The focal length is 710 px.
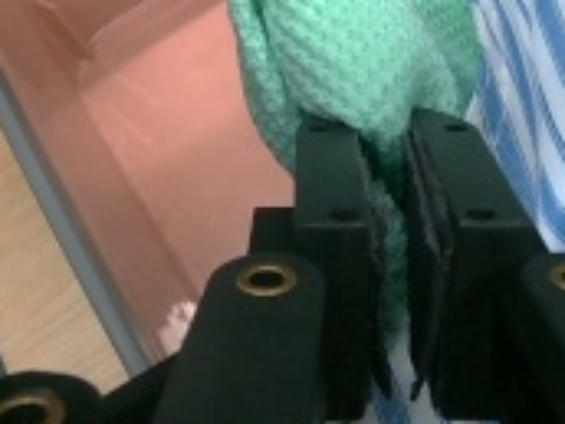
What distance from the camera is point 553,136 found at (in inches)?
4.68

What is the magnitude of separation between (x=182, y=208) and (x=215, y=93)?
48 millimetres

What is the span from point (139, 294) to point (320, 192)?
0.337 ft

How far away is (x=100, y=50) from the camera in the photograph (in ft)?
0.949

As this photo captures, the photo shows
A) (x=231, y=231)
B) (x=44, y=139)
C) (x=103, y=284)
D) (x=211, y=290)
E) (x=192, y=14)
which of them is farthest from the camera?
(x=192, y=14)

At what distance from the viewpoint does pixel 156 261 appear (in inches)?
9.00

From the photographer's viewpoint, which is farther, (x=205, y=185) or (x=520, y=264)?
(x=205, y=185)

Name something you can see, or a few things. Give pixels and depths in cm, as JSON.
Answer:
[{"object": "green towel", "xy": [359, 34], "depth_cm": 10.1}]

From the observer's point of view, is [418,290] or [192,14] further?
[192,14]

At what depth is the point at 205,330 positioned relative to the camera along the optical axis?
6.8 centimetres

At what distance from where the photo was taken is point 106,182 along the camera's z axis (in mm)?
229

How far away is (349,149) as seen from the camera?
0.097 meters

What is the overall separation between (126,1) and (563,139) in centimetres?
21.6

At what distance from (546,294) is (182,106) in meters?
0.218

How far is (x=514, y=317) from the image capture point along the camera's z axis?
7.3cm

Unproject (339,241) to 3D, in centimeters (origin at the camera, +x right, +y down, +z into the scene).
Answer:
(0.7, 0.3, 8.1)

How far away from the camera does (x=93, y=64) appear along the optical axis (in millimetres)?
287

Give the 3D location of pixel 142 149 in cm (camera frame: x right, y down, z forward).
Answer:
(-5.2, -2.4, 26.9)
